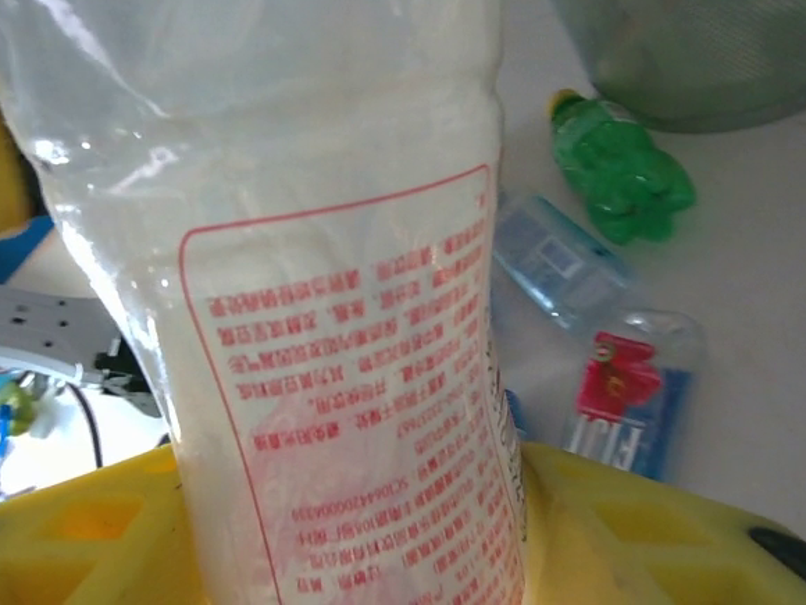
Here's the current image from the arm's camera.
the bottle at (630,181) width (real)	5.8 cm
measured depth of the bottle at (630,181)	33.6 cm
